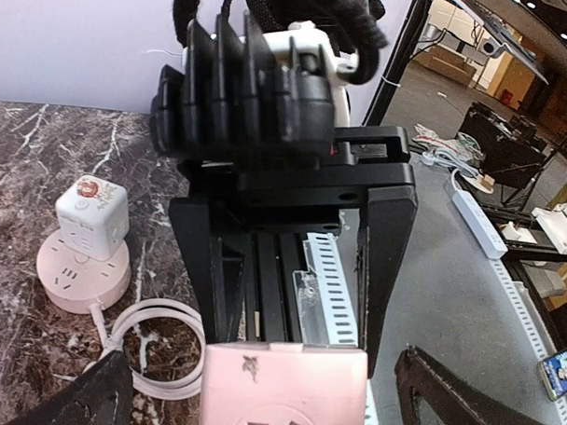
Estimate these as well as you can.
Prompt: If the end effector travels 5 inches straight along where it's pointed, does it stop short of the white plug @ (91,210)? Reply YES or NO.
Response: YES

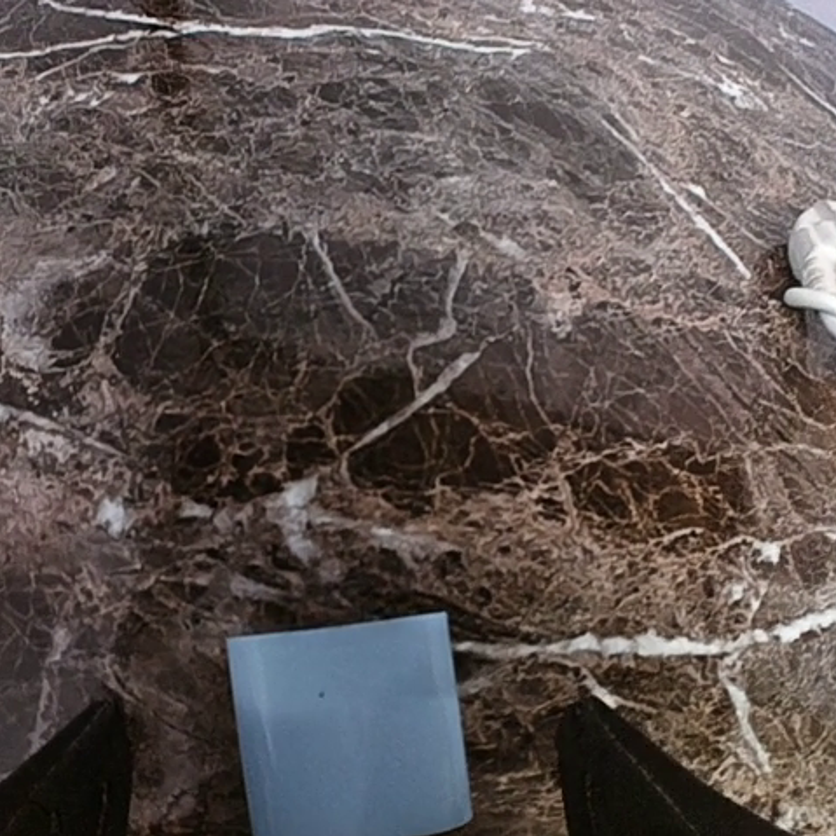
Prompt: If the end effector travels 11 inches straight along where it's pointed, does it stop short of the white corded plug @ (824,236)? Reply YES or NO.
Response: NO

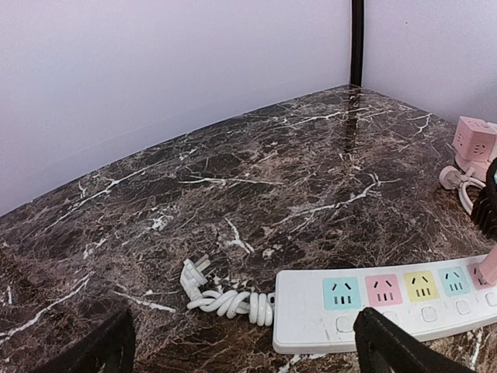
Prompt: If the end effector travels 13 inches straight along where it's pointed, does it stop short of the plug @ (192,279)? Reply YES or NO.
Response: NO

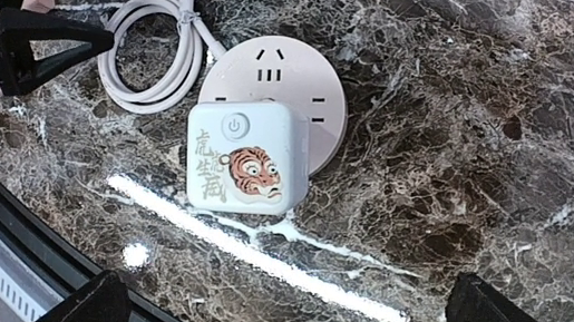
Prompt: If the end effector travels 8 inches straight along where it's pointed, does it stop short of the white cube socket @ (247,148)? Reply YES or NO.
Response: NO

